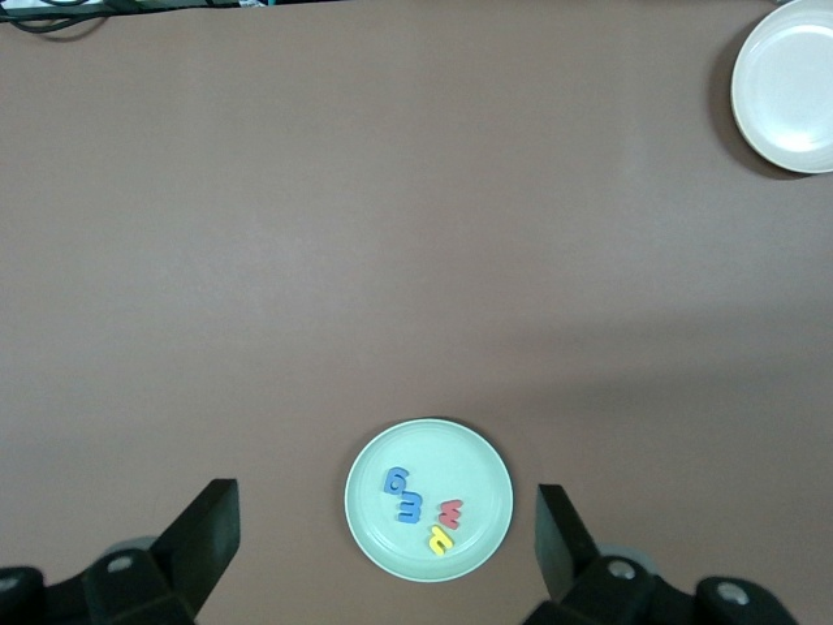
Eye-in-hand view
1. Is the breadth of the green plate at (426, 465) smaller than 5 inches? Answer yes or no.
No.
